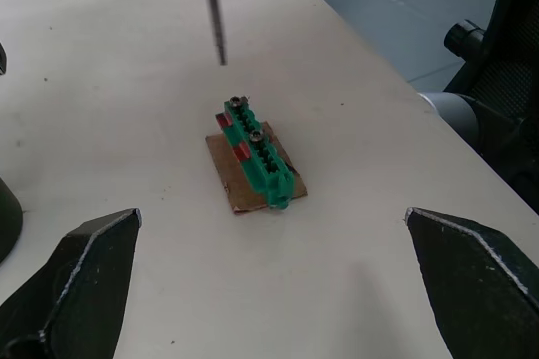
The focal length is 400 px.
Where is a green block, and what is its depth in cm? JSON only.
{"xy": [269, 177], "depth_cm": 12.9}
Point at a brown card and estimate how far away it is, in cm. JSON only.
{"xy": [245, 200], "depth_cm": 13.9}
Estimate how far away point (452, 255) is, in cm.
7.9
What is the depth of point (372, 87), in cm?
17.7
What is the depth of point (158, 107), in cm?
17.6
